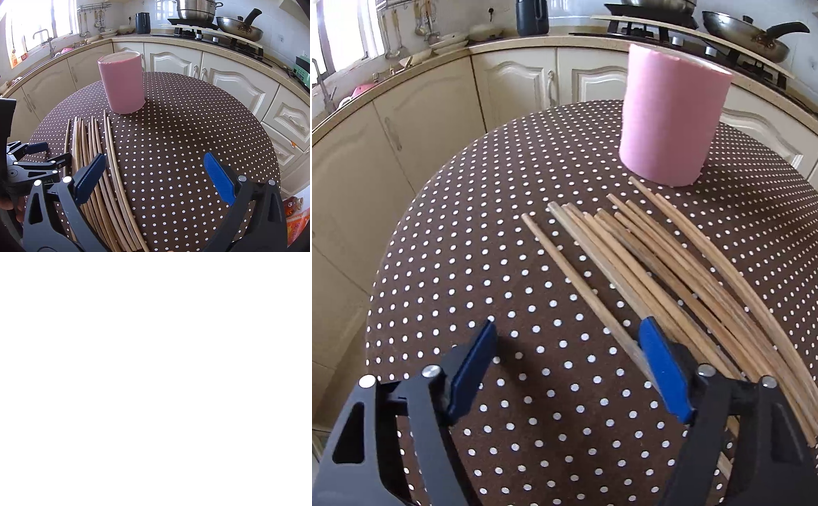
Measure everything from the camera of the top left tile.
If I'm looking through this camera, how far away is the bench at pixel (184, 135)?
Approx. 19.2 centimeters.
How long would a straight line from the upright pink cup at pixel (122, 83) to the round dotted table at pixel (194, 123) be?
Approx. 14.3 centimeters.
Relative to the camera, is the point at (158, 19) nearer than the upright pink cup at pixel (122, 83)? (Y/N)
N.
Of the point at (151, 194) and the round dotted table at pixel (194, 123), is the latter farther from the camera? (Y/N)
Y.
